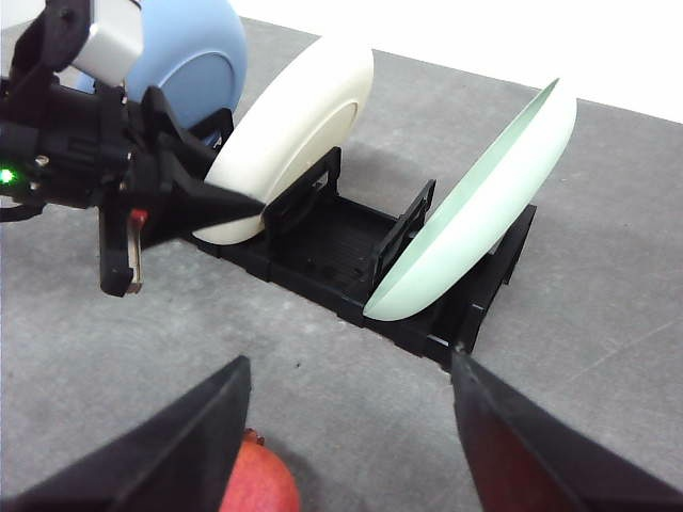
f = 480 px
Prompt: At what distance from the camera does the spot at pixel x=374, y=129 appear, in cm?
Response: 58.5 cm.

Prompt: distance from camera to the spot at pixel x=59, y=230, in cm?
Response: 44.5 cm.

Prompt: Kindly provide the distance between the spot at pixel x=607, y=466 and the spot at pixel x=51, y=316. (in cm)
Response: 40.8 cm.

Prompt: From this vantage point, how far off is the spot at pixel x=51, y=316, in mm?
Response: 378 mm.

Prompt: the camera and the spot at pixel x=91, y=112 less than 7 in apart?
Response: Nope.

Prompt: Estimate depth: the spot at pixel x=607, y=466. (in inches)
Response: 2.9 in.

